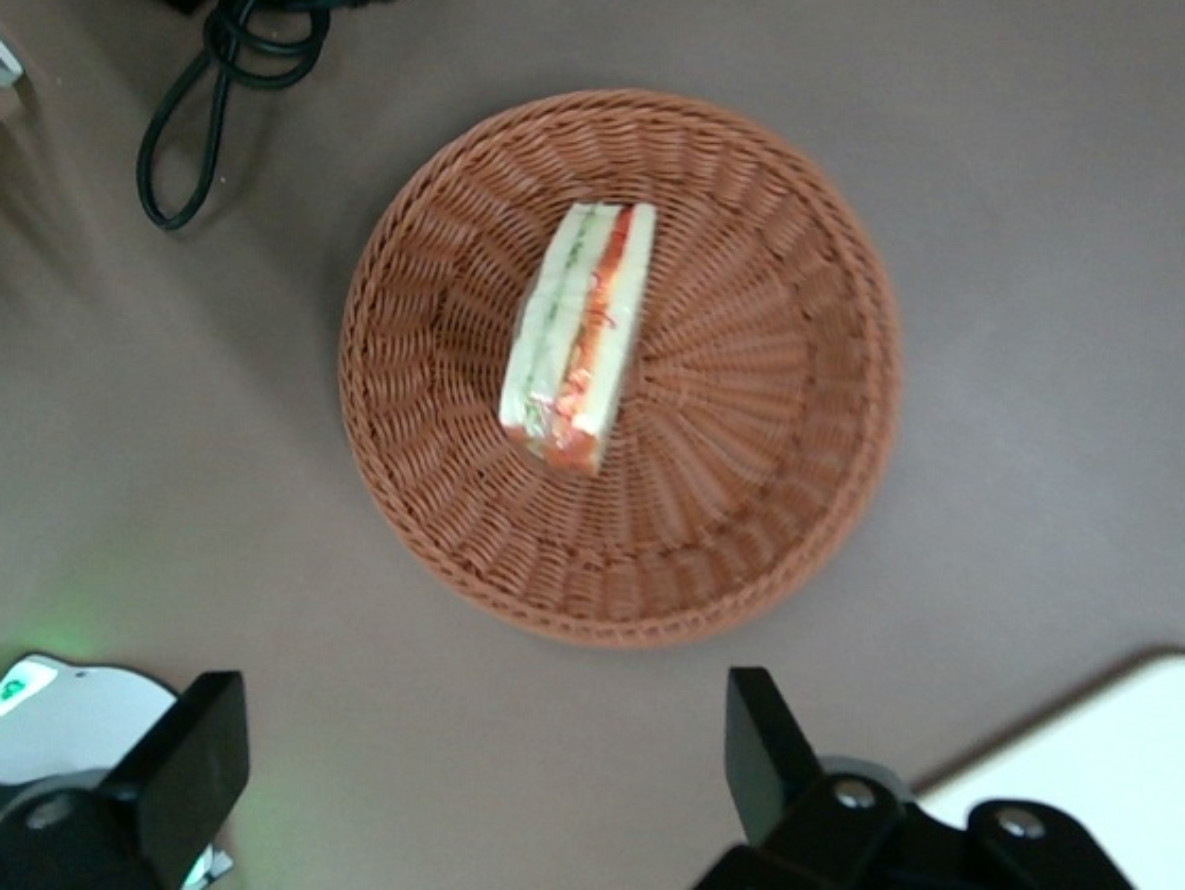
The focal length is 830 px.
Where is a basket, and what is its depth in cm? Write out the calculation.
Position in the image: (752, 430)
Opposite edges: (340, 368), (897, 368)
Size in the image = 897 - 340 = 557 px
Actual size ≈ 29.3 cm
Distance = focal length · actual size / size in the image = 830 · 29.3 / 557 = 43.7 cm
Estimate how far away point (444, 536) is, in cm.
46.6
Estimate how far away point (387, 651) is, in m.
0.528
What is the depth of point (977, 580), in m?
0.481
